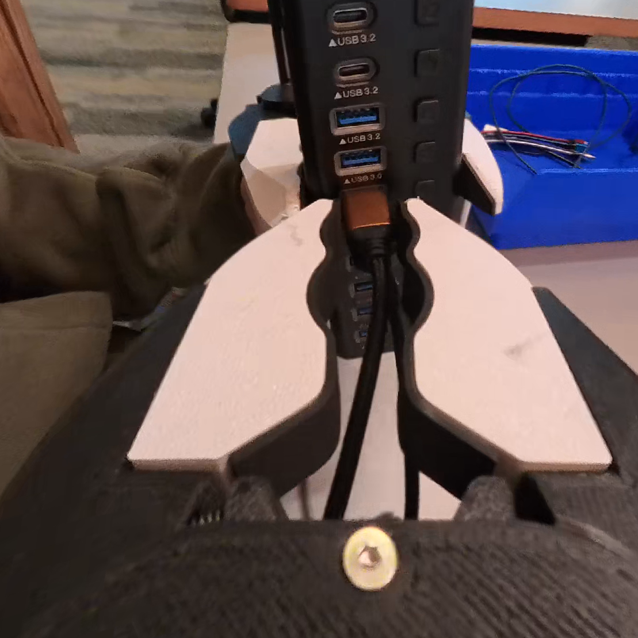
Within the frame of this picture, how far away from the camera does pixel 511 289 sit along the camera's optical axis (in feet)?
0.297

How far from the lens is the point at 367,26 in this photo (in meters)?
0.105

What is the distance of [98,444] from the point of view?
73mm

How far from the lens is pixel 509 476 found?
65mm

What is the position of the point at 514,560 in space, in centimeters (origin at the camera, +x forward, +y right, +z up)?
(5.4, 2.2, -2.5)

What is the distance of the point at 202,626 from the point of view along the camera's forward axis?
5.3 centimetres

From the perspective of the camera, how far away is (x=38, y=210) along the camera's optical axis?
0.997 ft

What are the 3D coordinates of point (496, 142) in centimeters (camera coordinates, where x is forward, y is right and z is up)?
(49.4, 21.0, 21.0)

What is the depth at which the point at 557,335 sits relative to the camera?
0.266 ft

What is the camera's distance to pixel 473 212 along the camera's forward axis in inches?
16.64

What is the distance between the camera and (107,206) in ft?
0.991

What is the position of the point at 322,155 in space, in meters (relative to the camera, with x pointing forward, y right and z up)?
(0.131, 0.002, 0.050)
